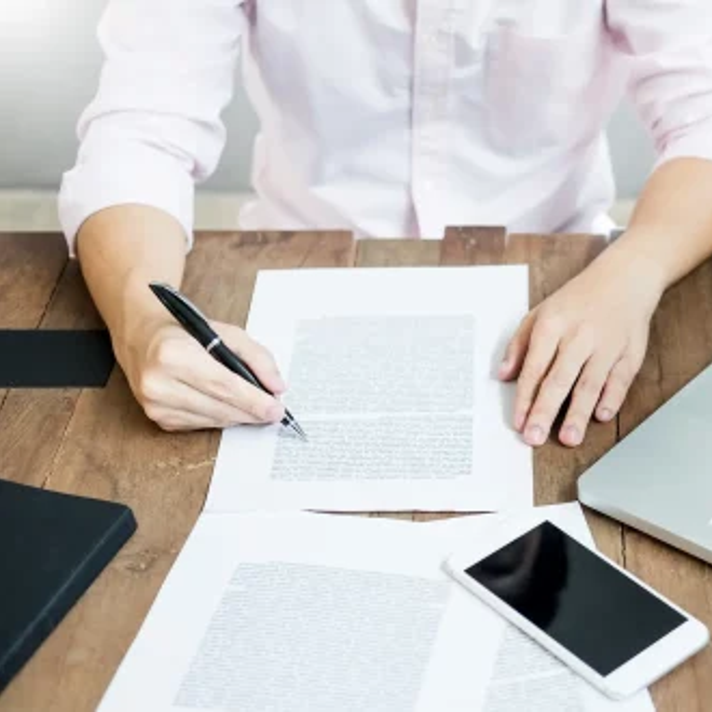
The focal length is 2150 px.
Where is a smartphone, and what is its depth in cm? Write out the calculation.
Location: (579, 605)
Opposite edges: (473, 544), (682, 661)
Size in pixels = sqrt((682 - 473)**2 + (661 - 544)**2) = 240 px
Physical size ~ 13.7 cm
Depth = focal length * physical size / size in pixels = 2150 * 13.7 / 240 = 122.7 cm
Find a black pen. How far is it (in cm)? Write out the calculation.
Location: (212, 341)
Opposite edges: (154, 283), (307, 439)
Size in pixels = sqrt((307 - 154)**2 + (439 - 283)**2) = 219 px
Physical size ~ 14.3 cm
Depth = focal length * physical size / size in pixels = 2150 * 14.3 / 219 = 140.4 cm
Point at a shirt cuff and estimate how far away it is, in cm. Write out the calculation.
Location: (126, 188)
Opposite edges: (59, 197), (190, 182)
Size in pixels = sqrt((190 - 59)**2 + (197 - 182)**2) = 132 px
Physical size ~ 9.6 cm
Depth = focal length * physical size / size in pixels = 2150 * 9.6 / 132 = 156.4 cm
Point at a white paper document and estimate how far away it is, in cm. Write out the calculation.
Location: (382, 395)
Opposite edges: (218, 456), (525, 313)
Size in pixels = sqrt((525 - 218)**2 + (456 - 313)**2) = 339 px
Physical size ~ 22.1 cm
Depth = focal length * physical size / size in pixels = 2150 * 22.1 / 339 = 140.2 cm
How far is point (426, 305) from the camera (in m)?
1.500
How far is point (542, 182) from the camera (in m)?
1.804
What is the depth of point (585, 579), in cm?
124.5
